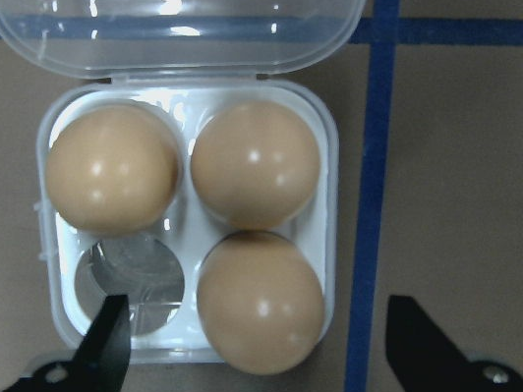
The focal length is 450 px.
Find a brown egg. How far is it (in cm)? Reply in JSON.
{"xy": [260, 292], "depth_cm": 14.0}
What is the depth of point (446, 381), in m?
0.103
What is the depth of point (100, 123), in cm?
14.0
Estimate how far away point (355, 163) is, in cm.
18.8
